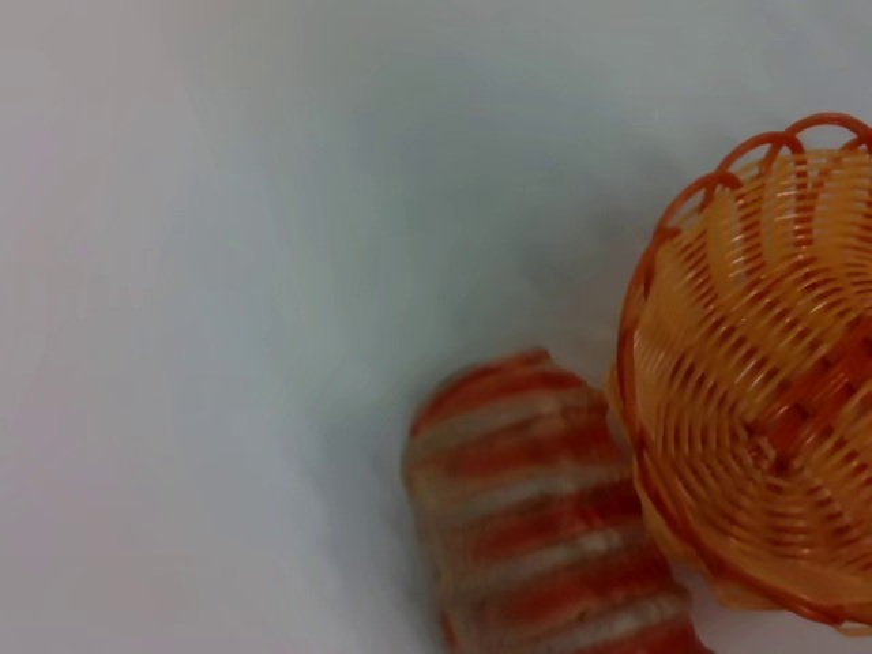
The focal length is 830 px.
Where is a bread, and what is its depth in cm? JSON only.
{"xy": [547, 530], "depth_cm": 19.5}
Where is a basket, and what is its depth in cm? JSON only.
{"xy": [762, 409], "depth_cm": 23.2}
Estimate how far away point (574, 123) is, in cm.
29.1
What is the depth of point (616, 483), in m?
0.206
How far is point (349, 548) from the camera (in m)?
0.219
